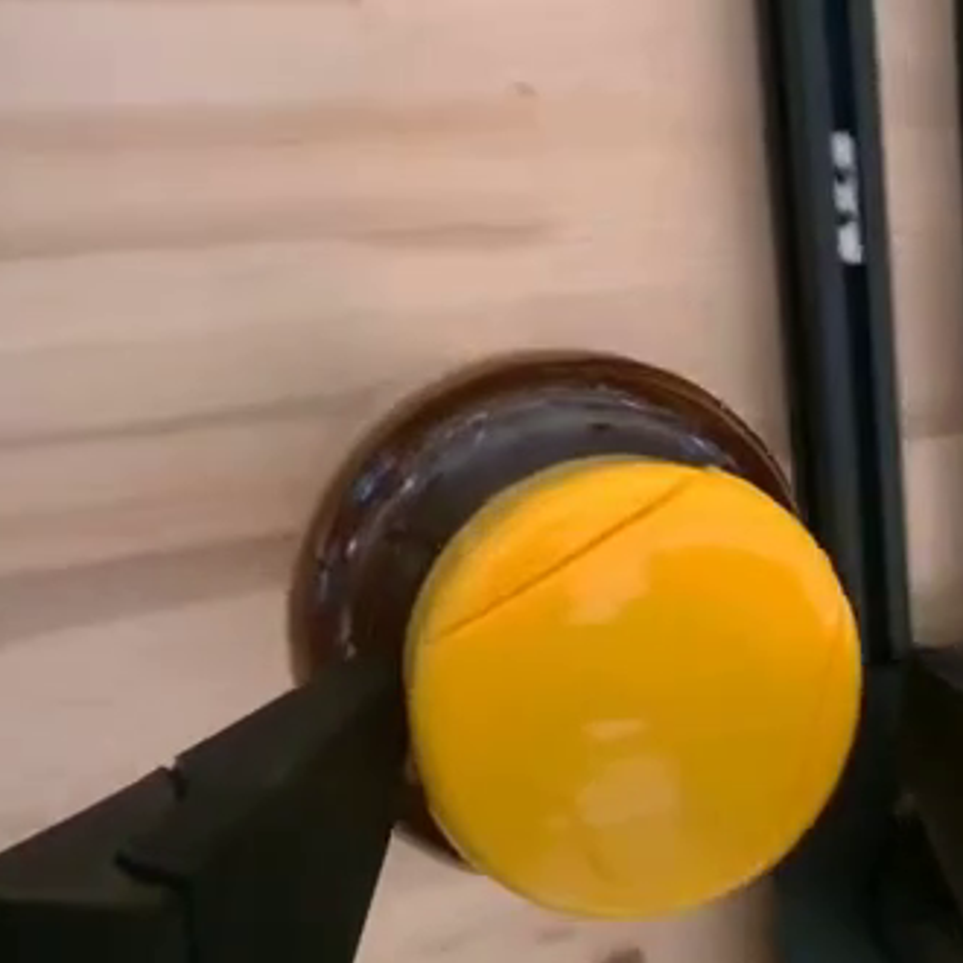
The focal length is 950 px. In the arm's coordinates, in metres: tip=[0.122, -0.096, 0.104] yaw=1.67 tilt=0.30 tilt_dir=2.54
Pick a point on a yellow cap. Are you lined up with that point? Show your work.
Yellow cap: pixel (634, 643)
Spot straight below the gripper: (665, 678)
Gap right in the image ~ -0.007 m
Gap up in the image ~ 0.008 m
Image right, in the arm's axes = (cos(yaw), sin(yaw)) = (cos(1.67), sin(1.67)) = (-0.099, 0.995)
Image up, in the arm's axes = (-sin(yaw), cos(yaw)) = (-0.995, -0.099)
Move = gap right * image right + gap up * image up = -0.007 * (-0.099, 0.995) + 0.008 * (-0.995, -0.099) = (-0.007, -0.008) m
Target = tip + move = (0.122, -0.096) + (-0.007, -0.008) = (0.115, -0.104) m
Length of the move = sqrt((-0.007)**2 + (-0.008)**2) = 0.011 m
Lined up (within 0.02 m)? 0.011 < 0.02, so yes
